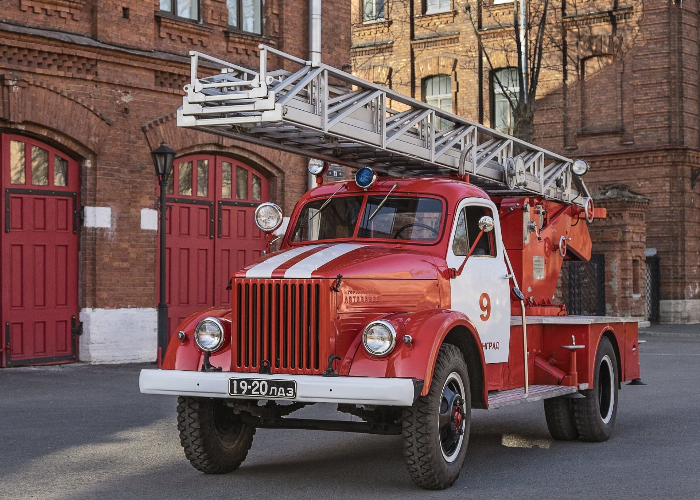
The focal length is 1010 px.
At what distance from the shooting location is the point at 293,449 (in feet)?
29.3

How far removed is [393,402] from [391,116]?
3616 mm

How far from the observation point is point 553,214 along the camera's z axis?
11.5 m

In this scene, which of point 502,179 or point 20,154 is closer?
point 502,179

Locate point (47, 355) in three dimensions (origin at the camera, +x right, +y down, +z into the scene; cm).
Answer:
(-461, 161, 1538)

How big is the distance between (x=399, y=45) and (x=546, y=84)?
5.27m

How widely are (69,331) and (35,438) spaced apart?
21.6 feet

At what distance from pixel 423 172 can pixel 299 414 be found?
327 cm

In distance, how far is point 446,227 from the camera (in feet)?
26.7

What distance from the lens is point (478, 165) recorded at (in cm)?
996

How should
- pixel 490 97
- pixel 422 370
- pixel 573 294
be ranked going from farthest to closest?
pixel 490 97
pixel 573 294
pixel 422 370

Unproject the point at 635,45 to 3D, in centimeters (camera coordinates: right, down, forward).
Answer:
(855, -613, 3019)

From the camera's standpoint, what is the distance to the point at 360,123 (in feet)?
27.6

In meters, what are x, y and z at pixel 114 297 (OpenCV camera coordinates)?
(-3.74, 0.75, 16.03)

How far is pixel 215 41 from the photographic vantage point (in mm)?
17922

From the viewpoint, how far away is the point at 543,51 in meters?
30.6

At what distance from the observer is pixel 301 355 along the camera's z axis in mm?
6926

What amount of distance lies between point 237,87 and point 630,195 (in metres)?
20.4

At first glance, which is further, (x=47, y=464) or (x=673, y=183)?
(x=673, y=183)

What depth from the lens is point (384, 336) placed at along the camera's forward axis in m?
6.78

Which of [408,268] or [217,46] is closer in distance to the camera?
[408,268]

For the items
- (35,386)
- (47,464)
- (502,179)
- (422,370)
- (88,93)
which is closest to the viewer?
(422,370)

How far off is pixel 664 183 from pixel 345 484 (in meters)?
25.0
